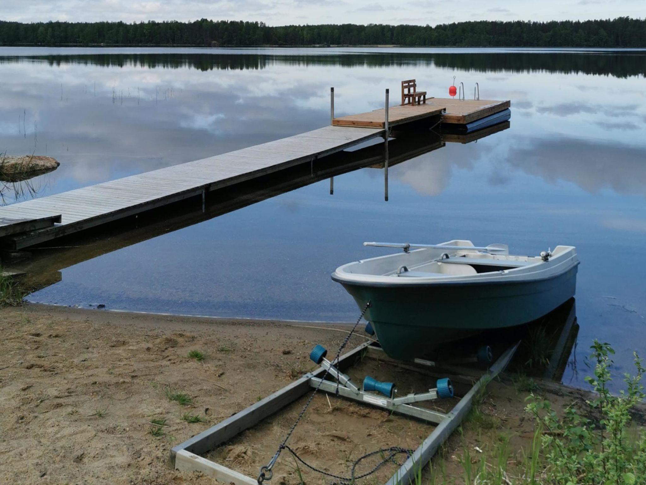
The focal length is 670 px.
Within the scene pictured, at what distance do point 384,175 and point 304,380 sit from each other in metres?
11.4

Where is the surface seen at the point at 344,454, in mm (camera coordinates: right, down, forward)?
(130, 1268, 4027)

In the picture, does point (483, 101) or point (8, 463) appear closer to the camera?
point (8, 463)

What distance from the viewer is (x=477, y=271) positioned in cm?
637

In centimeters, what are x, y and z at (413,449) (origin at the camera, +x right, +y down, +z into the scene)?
(56, 128, 414)

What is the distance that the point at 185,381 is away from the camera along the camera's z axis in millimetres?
4801

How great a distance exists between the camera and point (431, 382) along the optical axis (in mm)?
5258

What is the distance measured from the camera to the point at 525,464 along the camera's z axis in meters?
3.65

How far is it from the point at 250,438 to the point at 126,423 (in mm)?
756

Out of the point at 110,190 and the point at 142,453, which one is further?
the point at 110,190

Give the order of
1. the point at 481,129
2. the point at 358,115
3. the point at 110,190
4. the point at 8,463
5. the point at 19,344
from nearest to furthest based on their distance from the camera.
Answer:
the point at 8,463, the point at 19,344, the point at 110,190, the point at 358,115, the point at 481,129

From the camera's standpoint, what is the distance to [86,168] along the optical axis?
1602 cm

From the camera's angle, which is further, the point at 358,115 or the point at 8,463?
the point at 358,115

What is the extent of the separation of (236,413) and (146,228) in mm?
6497

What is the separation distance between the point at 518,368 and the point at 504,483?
8.26ft

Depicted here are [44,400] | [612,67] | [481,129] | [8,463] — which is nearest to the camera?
[8,463]

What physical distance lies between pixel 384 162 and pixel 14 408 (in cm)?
1397

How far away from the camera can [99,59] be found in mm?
60938

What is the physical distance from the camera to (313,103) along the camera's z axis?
31.6 metres

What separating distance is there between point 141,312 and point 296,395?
2.95 meters

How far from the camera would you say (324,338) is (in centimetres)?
625

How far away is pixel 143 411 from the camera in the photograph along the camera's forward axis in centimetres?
424

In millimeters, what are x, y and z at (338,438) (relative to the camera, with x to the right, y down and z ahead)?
(96, 1231, 4230)
